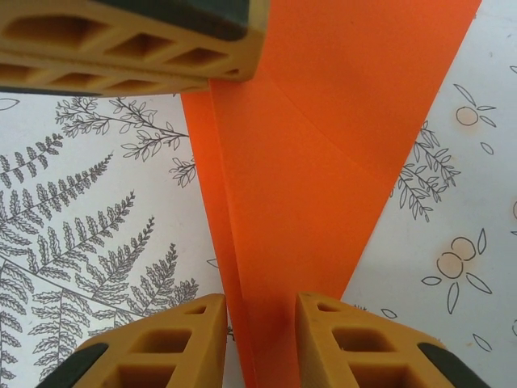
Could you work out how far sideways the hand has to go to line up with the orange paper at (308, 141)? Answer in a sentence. The lateral shift required before the jaws line up with the orange paper is 1.7 centimetres to the right.
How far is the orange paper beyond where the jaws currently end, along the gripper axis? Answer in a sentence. Moving straight along its axis, the tool tip reaches the level of the orange paper after 4.1 centimetres.
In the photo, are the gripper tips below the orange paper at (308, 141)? Yes.
